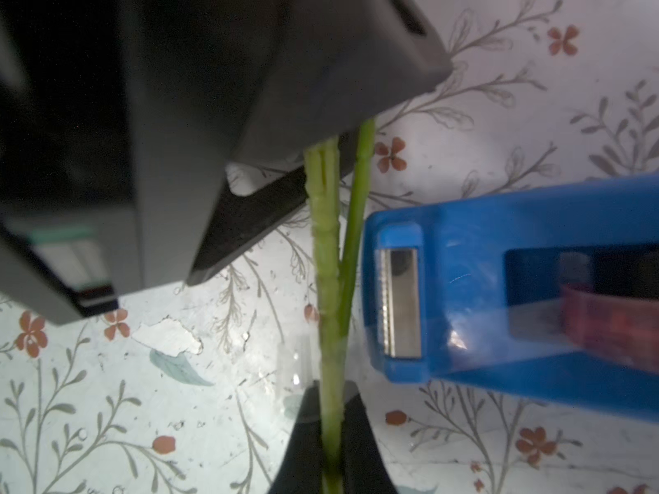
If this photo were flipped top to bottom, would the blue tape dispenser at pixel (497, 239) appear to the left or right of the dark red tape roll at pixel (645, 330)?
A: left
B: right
A
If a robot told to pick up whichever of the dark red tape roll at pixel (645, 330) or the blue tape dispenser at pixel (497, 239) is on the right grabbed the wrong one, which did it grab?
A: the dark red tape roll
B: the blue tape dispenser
B
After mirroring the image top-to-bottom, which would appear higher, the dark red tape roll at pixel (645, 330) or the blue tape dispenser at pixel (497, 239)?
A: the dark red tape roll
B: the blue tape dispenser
A
